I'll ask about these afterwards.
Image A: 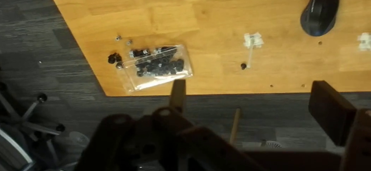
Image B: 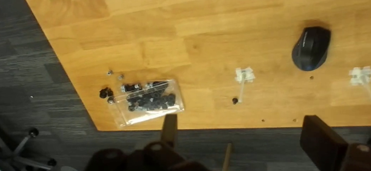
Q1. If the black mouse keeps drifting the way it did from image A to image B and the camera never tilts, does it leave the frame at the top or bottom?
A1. Bottom.

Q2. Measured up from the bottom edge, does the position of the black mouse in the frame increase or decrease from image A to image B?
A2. Decrease.

